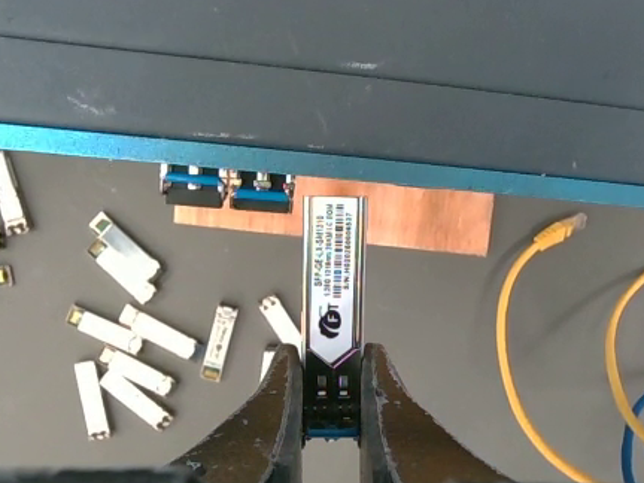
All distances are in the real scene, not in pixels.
Straight-line distance, the point at x=465, y=334 to the point at x=623, y=8? Roughly is fine.
33 cm.
How far would I have to move to get from the point at x=422, y=201 to the point at x=69, y=128 in a straight line? Roughly is fine.
32 cm.
If you measured from the camera, how much farther would the point at x=422, y=201 be than the point at x=142, y=8? Roughly is fine.
30 cm.
Give me the depth of the point at x=465, y=334. Roughly is fine.
43 cm.
Say the depth of the point at x=157, y=5. Roughly is fine.
11 cm.
